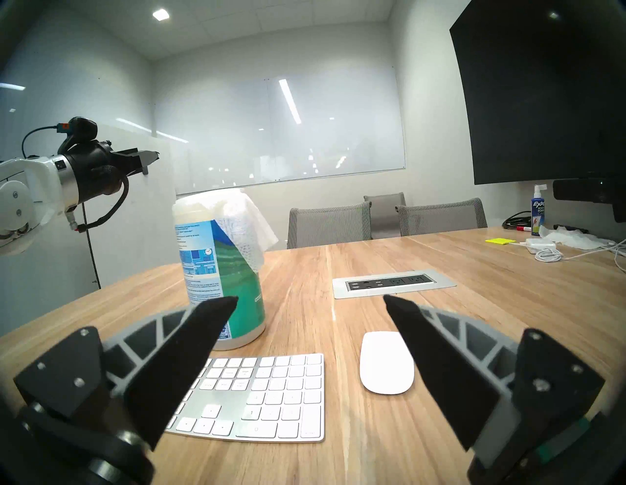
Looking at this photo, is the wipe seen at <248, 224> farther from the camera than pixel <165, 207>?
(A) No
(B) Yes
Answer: (A) No
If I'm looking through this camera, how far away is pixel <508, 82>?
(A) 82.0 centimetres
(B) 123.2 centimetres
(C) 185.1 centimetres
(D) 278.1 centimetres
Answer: (A) 82.0 centimetres
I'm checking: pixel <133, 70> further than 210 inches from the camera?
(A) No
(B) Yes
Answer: (A) No
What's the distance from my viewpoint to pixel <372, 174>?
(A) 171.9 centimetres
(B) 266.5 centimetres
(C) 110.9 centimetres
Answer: (B) 266.5 centimetres
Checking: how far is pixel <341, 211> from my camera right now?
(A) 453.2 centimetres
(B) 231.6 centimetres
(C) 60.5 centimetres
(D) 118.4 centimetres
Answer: (D) 118.4 centimetres
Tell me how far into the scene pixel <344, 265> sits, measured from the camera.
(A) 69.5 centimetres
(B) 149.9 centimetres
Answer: (A) 69.5 centimetres
